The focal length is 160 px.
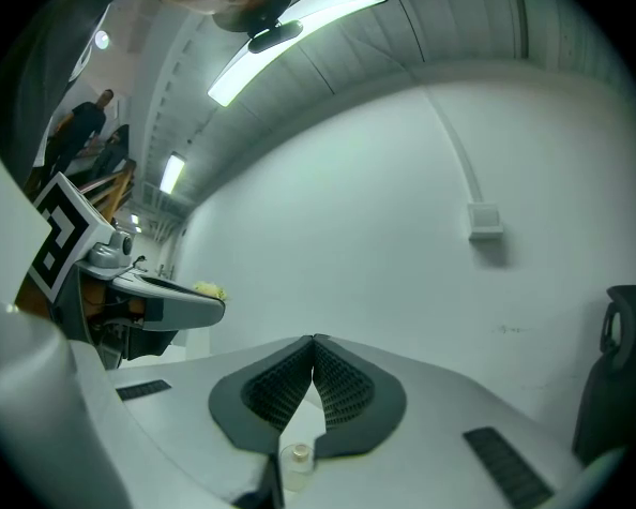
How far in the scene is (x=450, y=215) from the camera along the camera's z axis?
0.37m

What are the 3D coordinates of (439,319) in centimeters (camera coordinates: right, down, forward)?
(29.8, 16.1, 32.8)

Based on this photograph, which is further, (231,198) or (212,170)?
(212,170)

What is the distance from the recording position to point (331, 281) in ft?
1.75

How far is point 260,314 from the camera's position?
0.68 meters

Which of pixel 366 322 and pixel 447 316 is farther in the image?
pixel 366 322

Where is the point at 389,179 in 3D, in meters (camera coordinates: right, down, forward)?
(0.253, -0.265, 0.514)

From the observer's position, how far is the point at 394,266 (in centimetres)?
43.3

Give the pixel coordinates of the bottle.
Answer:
[296,459]

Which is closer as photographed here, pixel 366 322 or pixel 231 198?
pixel 366 322

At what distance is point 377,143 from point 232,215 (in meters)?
1.09

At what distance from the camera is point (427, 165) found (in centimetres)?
44.3

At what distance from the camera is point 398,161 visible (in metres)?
0.51

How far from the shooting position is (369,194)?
54.2cm

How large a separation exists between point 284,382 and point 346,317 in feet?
1.41

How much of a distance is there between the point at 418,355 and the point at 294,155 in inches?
43.64

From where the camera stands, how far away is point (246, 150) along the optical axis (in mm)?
1549

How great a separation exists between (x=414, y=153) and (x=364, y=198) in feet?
0.85
